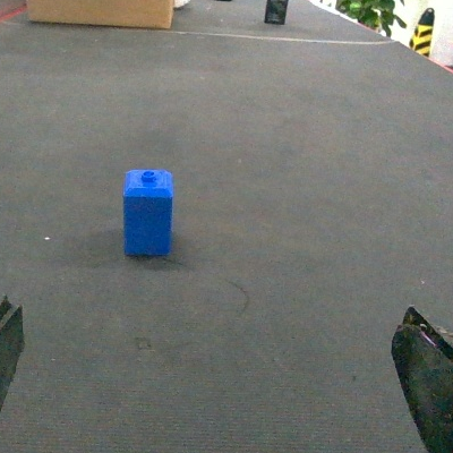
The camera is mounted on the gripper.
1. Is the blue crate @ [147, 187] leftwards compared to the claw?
yes
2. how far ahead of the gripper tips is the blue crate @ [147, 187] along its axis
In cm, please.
29.4
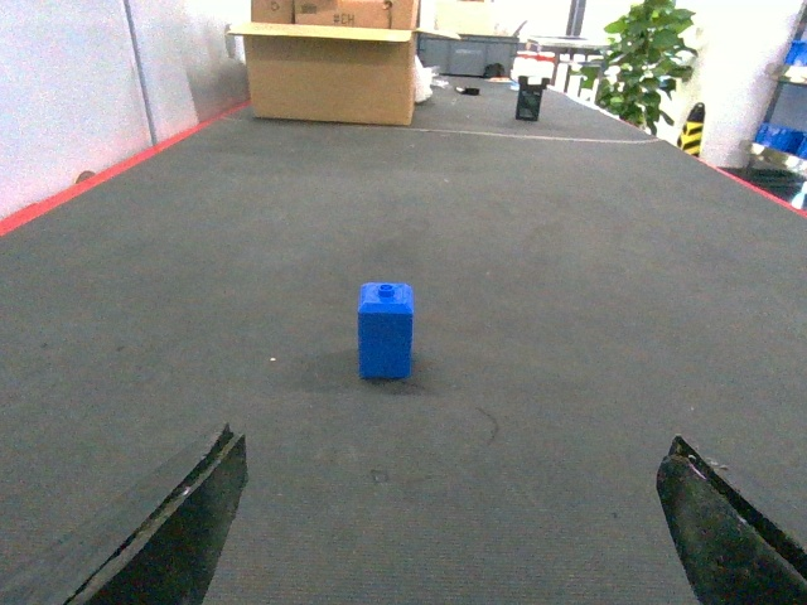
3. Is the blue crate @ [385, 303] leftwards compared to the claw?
yes
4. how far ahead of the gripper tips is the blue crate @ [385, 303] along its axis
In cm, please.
29.3
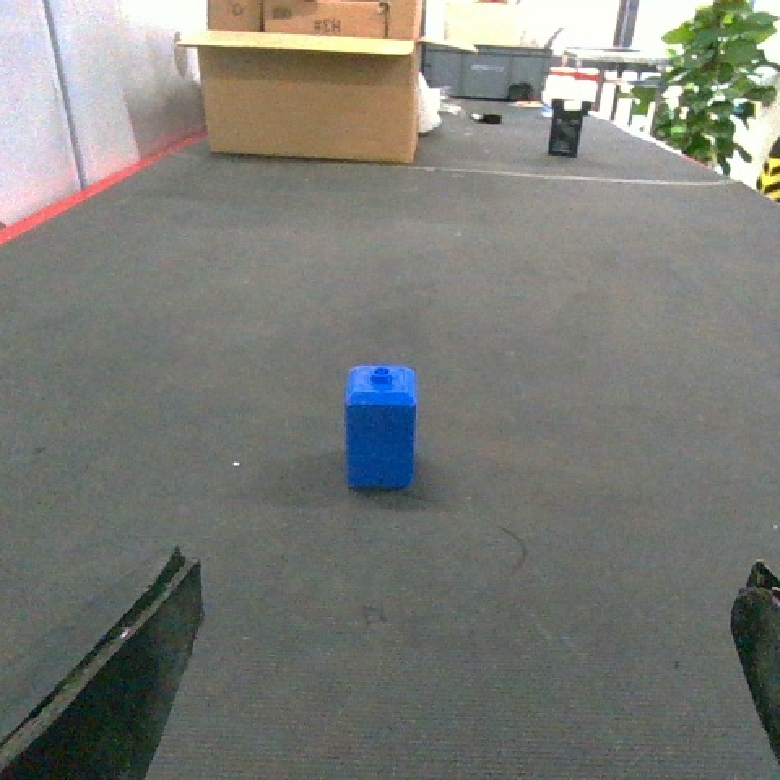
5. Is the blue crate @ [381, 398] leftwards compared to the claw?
yes
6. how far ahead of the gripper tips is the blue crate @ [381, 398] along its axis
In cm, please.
28.6
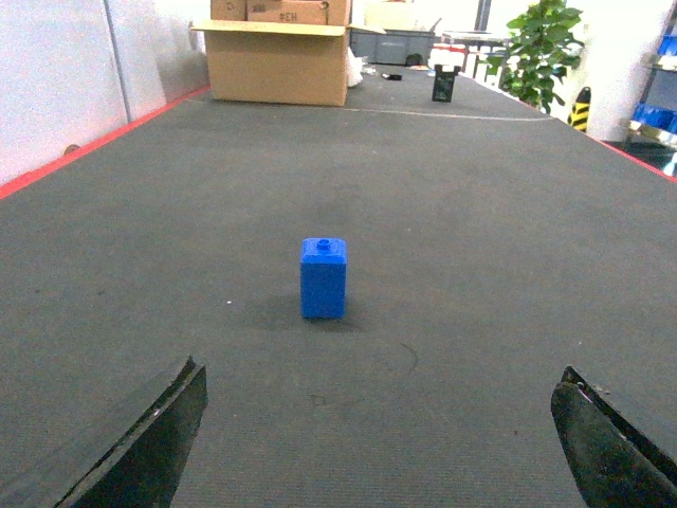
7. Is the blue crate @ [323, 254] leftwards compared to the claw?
yes
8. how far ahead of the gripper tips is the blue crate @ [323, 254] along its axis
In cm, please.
29.3
